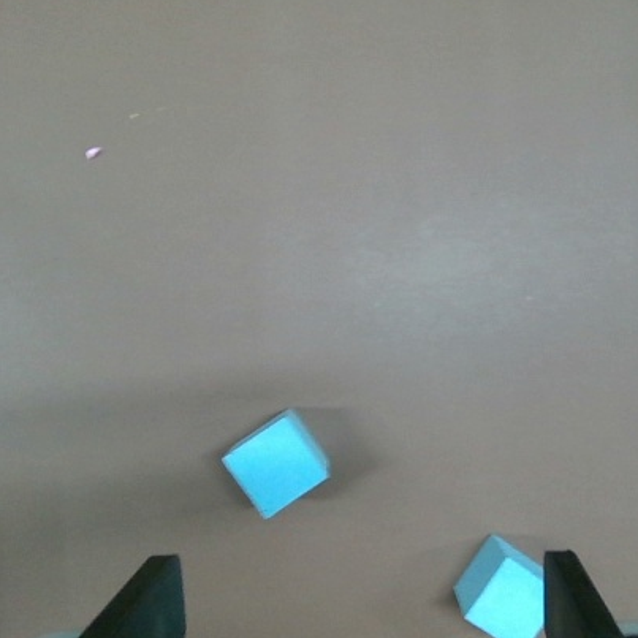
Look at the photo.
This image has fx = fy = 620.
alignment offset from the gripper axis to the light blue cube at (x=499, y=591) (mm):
right by 90 and down by 185
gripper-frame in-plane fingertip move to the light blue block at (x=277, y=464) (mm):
left by 85 and down by 75
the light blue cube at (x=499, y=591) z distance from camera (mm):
497
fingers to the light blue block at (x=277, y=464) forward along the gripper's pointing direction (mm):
304
